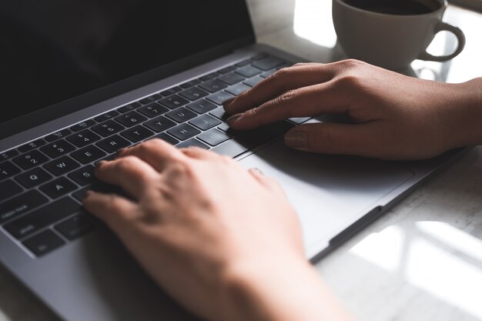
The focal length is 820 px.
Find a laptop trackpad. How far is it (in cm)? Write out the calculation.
Location: (327, 187)
Endpoints: (239, 162), (392, 190)
Size in the image = sqrt((392 - 239)^2 + (190 - 162)^2) = 156 px
Physical size ≈ 8.9 cm
Depth = focal length * physical size / size in the image = 820 * 8.9 / 156 = 46.8 cm
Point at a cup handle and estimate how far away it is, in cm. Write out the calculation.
Location: (448, 56)
Endpoints: (430, 61), (459, 28)
Size in the image = sqrt((459 - 430)^2 + (61 - 28)^2) = 44 px
Physical size ≈ 3.0 cm
Depth = focal length * physical size / size in the image = 820 * 3.0 / 44 = 55.9 cm
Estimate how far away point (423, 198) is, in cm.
47.7
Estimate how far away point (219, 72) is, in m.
0.583
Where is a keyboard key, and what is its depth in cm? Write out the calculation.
Location: (42, 217)
Endpoints: (8, 232), (77, 203)
Size in the image = sqrt((77 - 8)^2 + (232 - 203)^2) = 75 px
Physical size ≈ 3.9 cm
Depth = focal length * physical size / size in the image = 820 * 3.9 / 75 = 42.6 cm
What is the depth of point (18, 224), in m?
0.429
